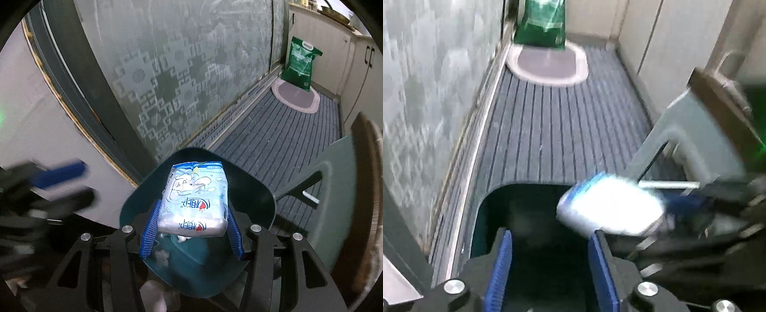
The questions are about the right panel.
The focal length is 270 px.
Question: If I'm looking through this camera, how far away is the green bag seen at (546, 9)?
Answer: 121.2 centimetres.

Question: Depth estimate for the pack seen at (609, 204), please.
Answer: 20.2 centimetres.

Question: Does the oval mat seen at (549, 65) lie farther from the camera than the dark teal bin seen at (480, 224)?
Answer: Yes.

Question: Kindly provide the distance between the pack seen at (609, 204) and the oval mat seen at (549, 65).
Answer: 110.0 centimetres.

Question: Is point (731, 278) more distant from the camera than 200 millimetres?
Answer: No.

